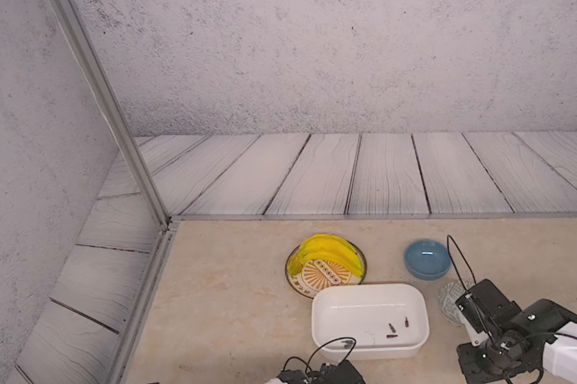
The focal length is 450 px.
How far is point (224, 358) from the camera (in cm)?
97.1
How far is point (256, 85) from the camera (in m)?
0.989
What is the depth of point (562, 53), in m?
0.933
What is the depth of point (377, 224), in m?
1.220
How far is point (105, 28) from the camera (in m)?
0.892
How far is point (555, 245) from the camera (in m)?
1.172
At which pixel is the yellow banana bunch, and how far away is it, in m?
(320, 246), 1.093 m
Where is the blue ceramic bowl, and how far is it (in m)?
(427, 260), 1.113 m
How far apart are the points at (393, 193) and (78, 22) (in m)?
0.776
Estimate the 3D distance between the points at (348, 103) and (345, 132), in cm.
7.5
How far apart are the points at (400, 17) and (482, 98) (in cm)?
26.2
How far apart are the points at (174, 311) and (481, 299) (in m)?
0.727
